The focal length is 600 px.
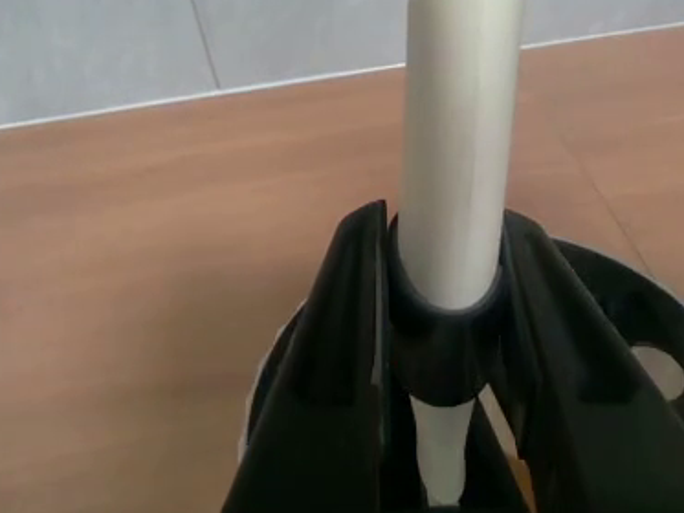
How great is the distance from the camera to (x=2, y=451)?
375 mm

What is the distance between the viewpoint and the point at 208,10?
57.4 cm

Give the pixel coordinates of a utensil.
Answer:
(457, 120)

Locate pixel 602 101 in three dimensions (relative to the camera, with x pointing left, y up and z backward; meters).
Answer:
(-0.254, 0.151, -0.554)

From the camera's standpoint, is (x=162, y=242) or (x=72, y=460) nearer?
(x=72, y=460)

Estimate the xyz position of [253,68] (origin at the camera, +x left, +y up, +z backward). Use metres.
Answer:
(0.088, 0.194, -0.624)

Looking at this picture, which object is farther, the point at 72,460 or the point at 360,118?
the point at 360,118

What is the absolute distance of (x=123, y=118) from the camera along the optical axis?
0.581m

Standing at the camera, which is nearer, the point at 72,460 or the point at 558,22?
the point at 72,460

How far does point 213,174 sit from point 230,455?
0.826ft

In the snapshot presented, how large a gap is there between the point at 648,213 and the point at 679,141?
0.344ft

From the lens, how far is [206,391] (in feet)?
1.278

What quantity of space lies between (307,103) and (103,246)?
23.0 cm

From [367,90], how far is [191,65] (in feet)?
0.593

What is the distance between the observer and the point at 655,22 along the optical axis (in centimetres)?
64.2

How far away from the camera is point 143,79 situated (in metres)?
0.619

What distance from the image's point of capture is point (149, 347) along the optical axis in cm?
41.4

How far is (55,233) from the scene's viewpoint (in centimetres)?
48.9
